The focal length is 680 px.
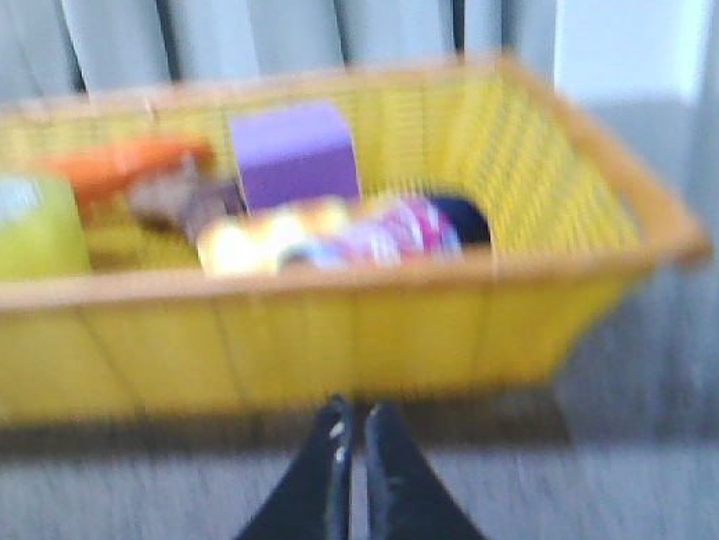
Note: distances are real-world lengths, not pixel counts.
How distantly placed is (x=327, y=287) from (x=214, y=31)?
1.617ft

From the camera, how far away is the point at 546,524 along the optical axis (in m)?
0.20

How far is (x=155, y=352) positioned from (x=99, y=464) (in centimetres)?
5.4

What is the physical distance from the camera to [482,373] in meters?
0.23

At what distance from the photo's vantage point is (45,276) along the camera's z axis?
1.020 feet

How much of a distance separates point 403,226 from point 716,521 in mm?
138

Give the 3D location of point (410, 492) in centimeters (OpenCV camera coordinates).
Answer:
(0.6, 2.7, 8.4)

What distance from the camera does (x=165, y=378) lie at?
0.771ft

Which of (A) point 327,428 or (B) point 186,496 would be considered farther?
(B) point 186,496

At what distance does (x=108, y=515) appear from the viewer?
0.22 m

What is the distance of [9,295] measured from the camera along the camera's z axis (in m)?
0.20

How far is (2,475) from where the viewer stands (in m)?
0.24

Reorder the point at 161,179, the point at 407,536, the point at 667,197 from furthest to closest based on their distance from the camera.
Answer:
the point at 161,179 → the point at 667,197 → the point at 407,536

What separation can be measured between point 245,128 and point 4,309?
0.20 metres

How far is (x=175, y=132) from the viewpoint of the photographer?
0.45 metres

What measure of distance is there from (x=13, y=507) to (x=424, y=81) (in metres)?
0.33

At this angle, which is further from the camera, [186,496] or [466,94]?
[466,94]

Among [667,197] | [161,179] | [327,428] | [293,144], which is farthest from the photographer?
[161,179]

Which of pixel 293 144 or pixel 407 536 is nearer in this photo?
pixel 407 536

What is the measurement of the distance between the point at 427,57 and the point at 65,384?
474 mm

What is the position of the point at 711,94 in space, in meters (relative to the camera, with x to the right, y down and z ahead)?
(0.312, -0.155, 0.611)

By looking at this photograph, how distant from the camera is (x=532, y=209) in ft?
1.02

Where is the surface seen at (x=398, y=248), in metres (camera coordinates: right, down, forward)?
(0.014, -0.008, 0.252)
